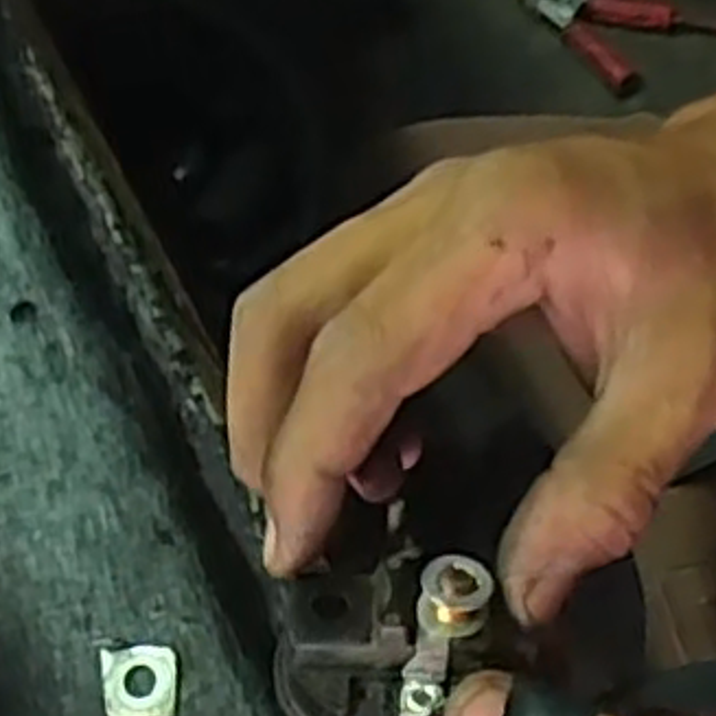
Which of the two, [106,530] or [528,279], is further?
[106,530]

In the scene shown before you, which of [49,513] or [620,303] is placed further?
[49,513]

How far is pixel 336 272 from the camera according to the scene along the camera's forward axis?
0.266m

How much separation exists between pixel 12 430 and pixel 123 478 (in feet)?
0.113

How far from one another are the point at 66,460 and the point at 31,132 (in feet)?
0.384

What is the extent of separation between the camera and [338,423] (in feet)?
0.807

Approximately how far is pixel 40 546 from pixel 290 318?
0.108 meters

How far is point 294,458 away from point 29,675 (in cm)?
11.2

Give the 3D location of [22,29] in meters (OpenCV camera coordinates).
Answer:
(-0.108, -0.106, 0.414)

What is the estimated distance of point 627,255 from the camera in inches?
10.04

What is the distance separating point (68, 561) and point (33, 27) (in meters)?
0.191

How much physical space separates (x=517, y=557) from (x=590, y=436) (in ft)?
0.097

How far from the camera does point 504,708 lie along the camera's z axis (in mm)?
238

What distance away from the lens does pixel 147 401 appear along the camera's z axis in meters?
0.341

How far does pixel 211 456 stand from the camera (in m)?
0.347

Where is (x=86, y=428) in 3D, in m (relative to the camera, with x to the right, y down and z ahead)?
(-0.071, 0.019, 0.330)

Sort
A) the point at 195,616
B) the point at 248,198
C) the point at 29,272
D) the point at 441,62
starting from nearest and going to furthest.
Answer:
the point at 195,616 → the point at 29,272 → the point at 248,198 → the point at 441,62

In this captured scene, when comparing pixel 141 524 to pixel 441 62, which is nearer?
pixel 141 524

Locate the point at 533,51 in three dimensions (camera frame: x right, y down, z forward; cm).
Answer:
(19.4, -33.8, 137.8)

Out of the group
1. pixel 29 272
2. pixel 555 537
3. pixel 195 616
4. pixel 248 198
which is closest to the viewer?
pixel 555 537

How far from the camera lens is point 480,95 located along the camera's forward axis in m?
1.360

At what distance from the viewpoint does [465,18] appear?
1381mm

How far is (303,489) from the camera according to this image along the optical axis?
0.816 ft
